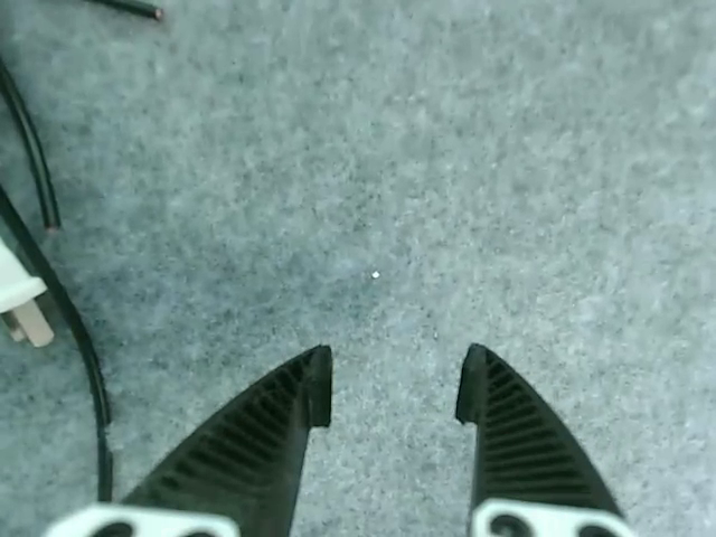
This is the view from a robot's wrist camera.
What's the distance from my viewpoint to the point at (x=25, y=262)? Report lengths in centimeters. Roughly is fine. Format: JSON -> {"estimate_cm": 15}
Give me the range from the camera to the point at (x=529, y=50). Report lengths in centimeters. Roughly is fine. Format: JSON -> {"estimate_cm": 15}
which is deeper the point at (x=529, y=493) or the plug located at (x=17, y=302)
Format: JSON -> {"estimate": "plug located at (x=17, y=302)"}
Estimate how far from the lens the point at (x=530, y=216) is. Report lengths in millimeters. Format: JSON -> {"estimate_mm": 154}
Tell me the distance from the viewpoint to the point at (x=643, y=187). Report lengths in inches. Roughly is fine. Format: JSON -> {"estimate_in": 6}
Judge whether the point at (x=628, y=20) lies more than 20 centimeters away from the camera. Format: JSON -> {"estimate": false}
